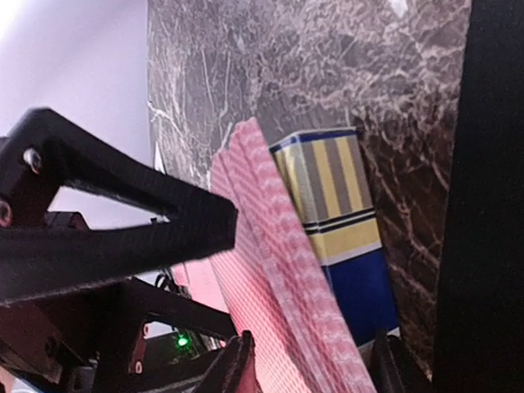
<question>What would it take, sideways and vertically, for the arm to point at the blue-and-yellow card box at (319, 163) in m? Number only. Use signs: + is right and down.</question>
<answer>[+0.001, -0.041]</answer>
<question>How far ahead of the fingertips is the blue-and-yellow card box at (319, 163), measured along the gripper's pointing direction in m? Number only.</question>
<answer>0.028</answer>
